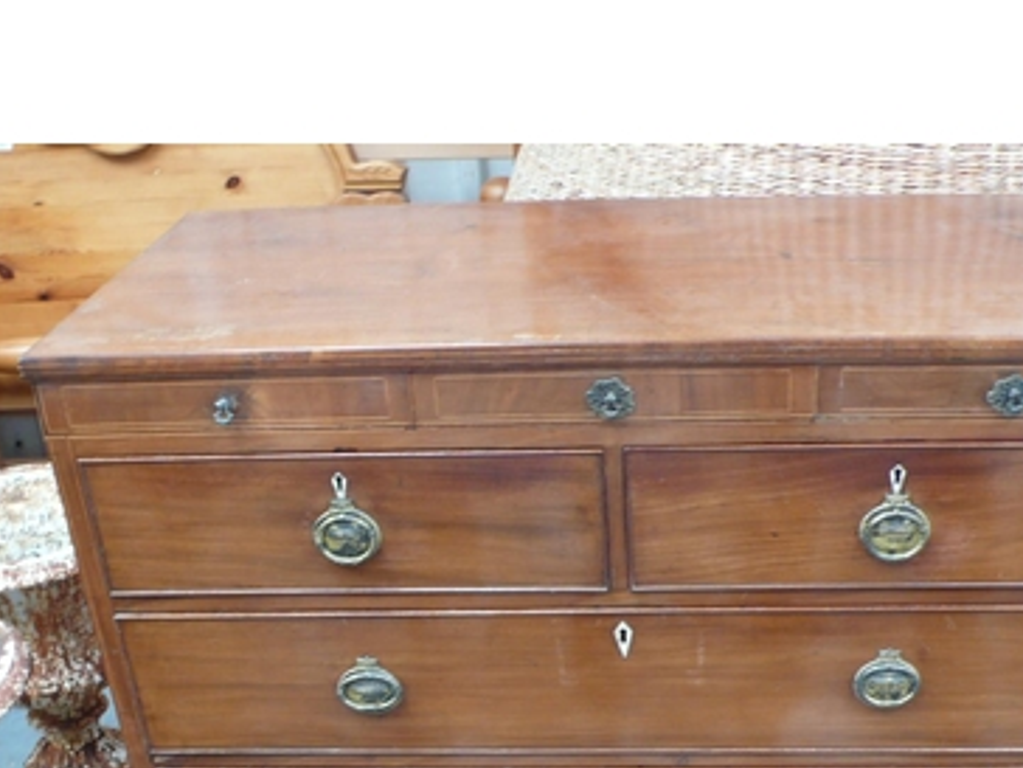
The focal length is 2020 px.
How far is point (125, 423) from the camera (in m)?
1.865
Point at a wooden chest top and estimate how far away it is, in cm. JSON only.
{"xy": [630, 288], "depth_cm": 191.7}
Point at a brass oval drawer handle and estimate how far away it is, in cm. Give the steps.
Position in the image: (895, 524)
Endpoints: (889, 564), (903, 468)
Span in pixels = √((903 - 889)² + (564 - 468)²) = 97 px
Physical span ≈ 9.0 cm
Depth = focal length · physical span / span in pixels = 2020 · 9.0 / 97 = 187.4 cm
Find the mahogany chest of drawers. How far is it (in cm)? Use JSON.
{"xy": [639, 628], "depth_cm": 194.8}
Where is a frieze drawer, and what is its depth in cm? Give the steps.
Position in the image: (226, 406)
Endpoints: (43, 412), (408, 400)
Span in pixels = √((408 - 43)² + (412 - 400)²) = 365 px
Physical span ≈ 33.5 cm
Depth = focal length · physical span / span in pixels = 2020 · 33.5 / 365 = 185.4 cm
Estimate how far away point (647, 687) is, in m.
1.988
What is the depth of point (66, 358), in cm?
182.1
